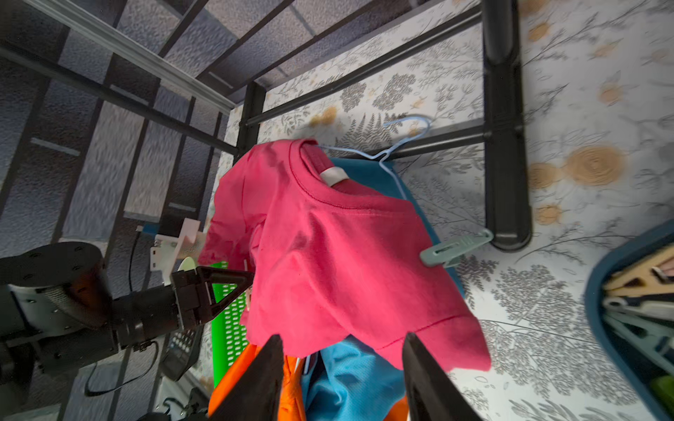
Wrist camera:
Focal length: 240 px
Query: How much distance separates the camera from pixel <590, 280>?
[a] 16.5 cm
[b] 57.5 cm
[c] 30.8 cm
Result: [a] 16.5 cm
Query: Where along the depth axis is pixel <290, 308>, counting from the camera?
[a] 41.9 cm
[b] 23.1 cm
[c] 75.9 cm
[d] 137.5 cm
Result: [b] 23.1 cm
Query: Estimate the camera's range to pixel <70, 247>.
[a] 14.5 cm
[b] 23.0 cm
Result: [b] 23.0 cm
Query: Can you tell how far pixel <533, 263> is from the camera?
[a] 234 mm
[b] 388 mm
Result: [a] 234 mm
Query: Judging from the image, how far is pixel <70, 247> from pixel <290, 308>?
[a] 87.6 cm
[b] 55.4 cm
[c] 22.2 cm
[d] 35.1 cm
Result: [c] 22.2 cm
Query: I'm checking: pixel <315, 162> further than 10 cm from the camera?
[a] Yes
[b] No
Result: [a] Yes
